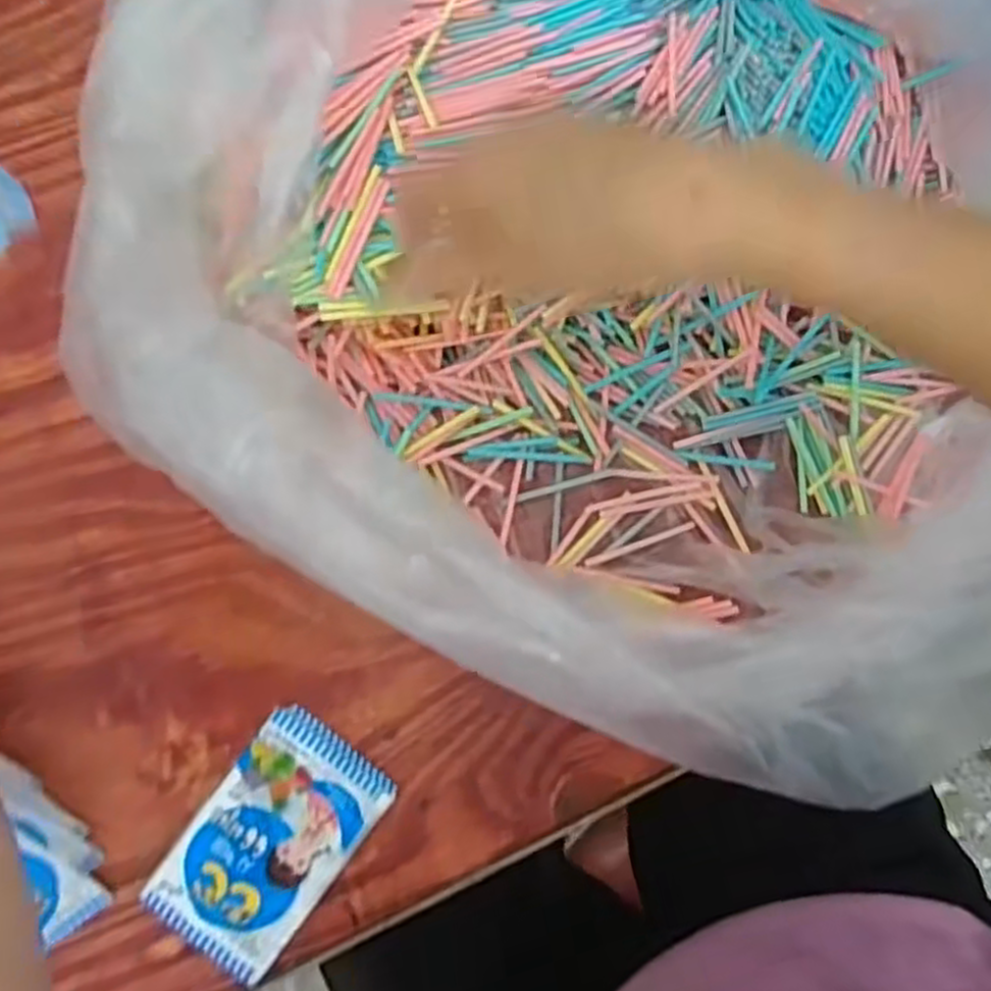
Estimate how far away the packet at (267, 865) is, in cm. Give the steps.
Edge pixels: (345, 740), (191, 950)
Real span ≈ 12.6 cm
Span in pixels = √((345 − 191)² + (950 − 740)²) = 260 px
Focal length ≈ 760 px
Depth = focal length × real span ÷ span in pixels = 760 × 12.6 ÷ 260 = 36.8 cm
